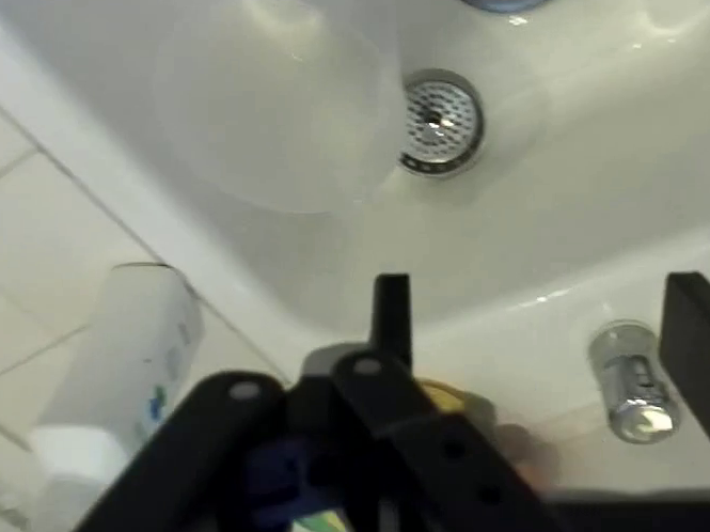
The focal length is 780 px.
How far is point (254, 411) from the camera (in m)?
0.11
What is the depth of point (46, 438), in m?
0.41
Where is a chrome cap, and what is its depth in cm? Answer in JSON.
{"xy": [637, 384], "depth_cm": 45.7}
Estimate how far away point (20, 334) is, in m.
0.54
